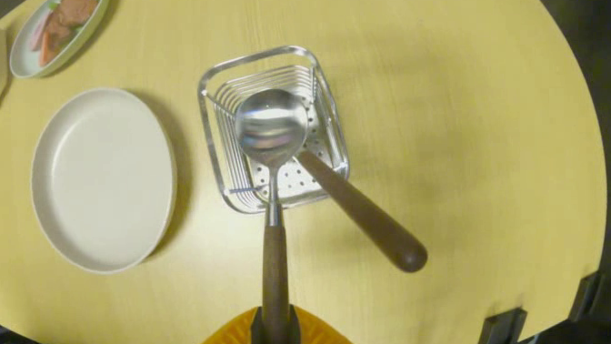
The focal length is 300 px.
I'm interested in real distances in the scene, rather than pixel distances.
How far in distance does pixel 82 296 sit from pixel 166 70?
32.4 cm

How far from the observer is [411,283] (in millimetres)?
258

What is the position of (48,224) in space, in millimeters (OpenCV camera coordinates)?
(-295, 62, 244)

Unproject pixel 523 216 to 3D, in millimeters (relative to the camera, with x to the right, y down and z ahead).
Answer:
(247, 49, 266)

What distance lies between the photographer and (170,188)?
0.24 m

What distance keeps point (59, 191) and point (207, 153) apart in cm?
20.1

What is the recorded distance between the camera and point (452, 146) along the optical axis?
27.1cm

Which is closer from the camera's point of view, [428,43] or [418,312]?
[418,312]

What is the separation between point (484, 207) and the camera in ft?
0.87

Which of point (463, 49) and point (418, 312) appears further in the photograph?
point (463, 49)

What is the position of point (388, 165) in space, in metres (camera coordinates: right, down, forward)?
(0.077, -0.008, 0.270)

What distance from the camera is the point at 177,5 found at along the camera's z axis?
29.0 cm

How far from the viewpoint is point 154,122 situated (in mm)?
265

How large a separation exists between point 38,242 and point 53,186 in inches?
3.96

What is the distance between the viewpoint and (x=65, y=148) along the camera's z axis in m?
0.27

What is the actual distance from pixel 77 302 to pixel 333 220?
0.33 meters

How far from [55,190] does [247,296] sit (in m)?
0.27

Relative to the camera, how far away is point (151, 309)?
10.07 inches

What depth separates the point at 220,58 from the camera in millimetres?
281

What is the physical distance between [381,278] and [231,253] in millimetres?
145

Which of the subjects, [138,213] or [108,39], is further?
[108,39]
